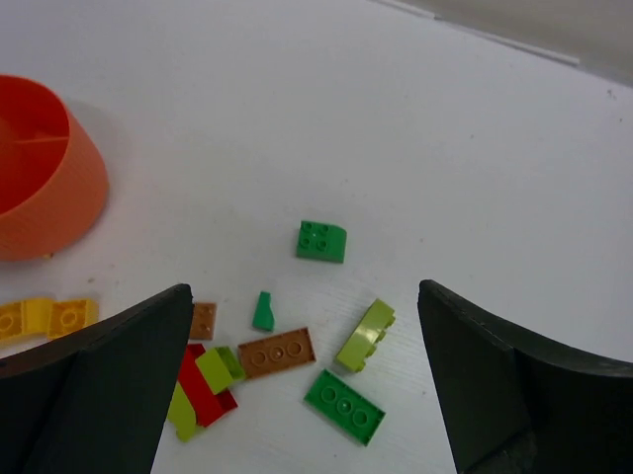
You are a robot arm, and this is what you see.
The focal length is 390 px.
### Of the surface at (382, 172) and the surface at (310, 394), which is a longer way from the camera?
surface at (382, 172)

### What distance is the surface at (482, 45) from the camera at? (in metres)
0.518

### Of the surface at (279, 44) and the surface at (22, 226), which lies nearer to the camera?
surface at (22, 226)

### What is the depth value of the surface at (422, 357)? (in metres)
0.357

### Give me the depth of the surface at (261, 209). (in metres)
0.405

### Please determine how far apart the surface at (279, 44) and the surface at (422, 357) are. (in metres)
0.409

### Please give distance of the surface at (382, 172) from the surface at (261, 209). (in metres)
0.139

